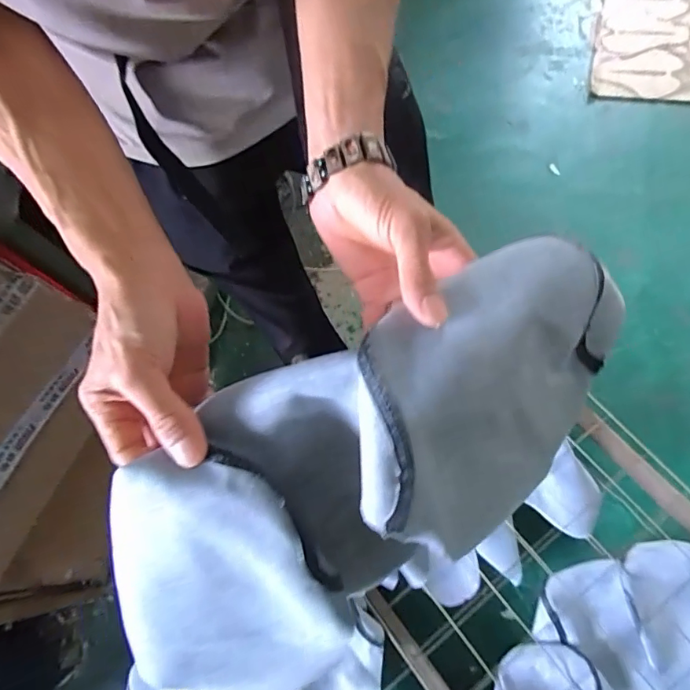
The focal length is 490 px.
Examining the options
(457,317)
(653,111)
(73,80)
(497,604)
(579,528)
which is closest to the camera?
(457,317)

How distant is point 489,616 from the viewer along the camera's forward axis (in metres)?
1.012

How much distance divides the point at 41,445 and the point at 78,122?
837 millimetres

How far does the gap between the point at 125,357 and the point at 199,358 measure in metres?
0.064

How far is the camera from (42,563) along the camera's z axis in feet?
3.588

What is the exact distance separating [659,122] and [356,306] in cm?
106.2

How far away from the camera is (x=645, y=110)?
1432 mm

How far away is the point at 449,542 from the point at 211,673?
0.234 meters

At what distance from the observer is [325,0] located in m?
0.347

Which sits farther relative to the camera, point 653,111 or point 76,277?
point 653,111

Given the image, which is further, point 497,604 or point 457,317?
point 497,604

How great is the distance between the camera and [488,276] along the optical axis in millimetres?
301

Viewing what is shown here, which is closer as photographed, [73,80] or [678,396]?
[73,80]

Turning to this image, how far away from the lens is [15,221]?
873mm

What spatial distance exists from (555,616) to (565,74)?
1580 mm

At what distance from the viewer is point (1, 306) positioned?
2.742 ft

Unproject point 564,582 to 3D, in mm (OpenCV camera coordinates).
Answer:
(407, 440, 849)

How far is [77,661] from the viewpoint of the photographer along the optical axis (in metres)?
1.228

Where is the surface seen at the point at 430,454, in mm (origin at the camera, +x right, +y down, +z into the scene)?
(54, 68, 297)

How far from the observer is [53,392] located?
0.947m

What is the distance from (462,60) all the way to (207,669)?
185.2cm

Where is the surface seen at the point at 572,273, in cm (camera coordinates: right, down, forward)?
(14.8, -4.6, 30.9)

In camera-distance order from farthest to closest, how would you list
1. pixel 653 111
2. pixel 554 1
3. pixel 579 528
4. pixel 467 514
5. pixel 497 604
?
pixel 554 1 → pixel 653 111 → pixel 497 604 → pixel 579 528 → pixel 467 514
